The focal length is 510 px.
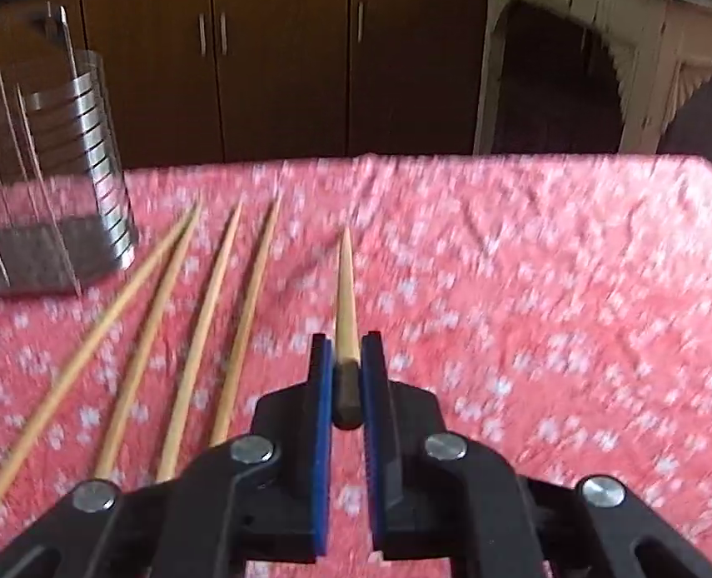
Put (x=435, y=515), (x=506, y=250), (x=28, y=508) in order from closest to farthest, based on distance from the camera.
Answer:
1. (x=435, y=515)
2. (x=28, y=508)
3. (x=506, y=250)

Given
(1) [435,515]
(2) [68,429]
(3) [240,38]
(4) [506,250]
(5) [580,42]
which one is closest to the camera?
(1) [435,515]

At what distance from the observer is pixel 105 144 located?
0.27 m

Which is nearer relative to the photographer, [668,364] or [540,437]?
[540,437]

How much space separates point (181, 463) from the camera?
212mm

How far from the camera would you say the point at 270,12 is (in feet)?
3.95

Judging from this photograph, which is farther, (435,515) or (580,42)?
(580,42)

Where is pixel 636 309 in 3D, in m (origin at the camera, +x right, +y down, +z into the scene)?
(0.184, 0.018, 0.301)

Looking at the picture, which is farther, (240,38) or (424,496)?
(240,38)

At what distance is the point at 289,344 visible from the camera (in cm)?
27.4

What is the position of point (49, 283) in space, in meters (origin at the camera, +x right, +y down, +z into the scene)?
(-0.194, 0.002, 0.284)

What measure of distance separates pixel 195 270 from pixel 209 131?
47.85 inches

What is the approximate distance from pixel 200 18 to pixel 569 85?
3.303 ft

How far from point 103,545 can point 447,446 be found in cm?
5.6

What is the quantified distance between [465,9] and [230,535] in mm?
1499

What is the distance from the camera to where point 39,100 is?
0.727 feet

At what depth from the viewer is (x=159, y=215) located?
365 mm

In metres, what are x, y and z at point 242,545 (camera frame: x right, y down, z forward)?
(-0.017, 0.039, 0.069)

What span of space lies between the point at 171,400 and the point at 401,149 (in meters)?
1.43

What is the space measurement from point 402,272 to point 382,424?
240mm

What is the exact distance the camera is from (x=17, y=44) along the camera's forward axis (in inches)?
42.96

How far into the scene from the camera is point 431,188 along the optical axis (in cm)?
41.1

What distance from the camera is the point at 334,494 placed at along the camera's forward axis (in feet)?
0.68
